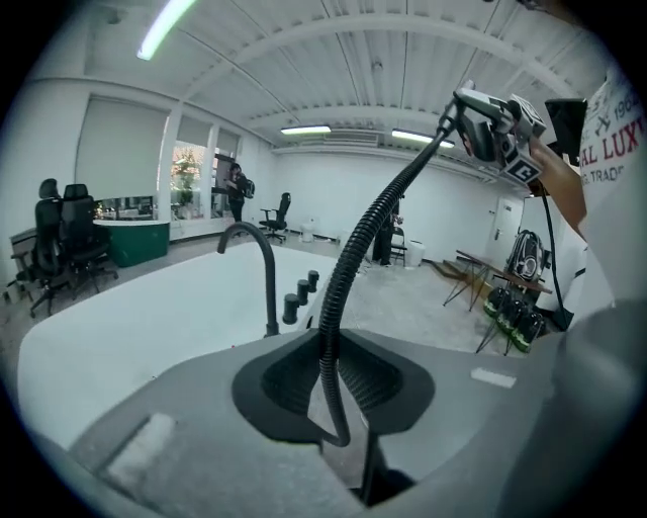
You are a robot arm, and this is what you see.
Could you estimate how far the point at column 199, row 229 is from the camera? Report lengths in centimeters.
261.8
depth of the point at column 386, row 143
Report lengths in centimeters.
305.4
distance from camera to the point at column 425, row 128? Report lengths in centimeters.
199.3
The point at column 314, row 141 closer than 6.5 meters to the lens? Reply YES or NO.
YES
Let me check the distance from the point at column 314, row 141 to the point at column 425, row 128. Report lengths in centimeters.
254.5
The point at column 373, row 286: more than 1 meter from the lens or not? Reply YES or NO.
YES
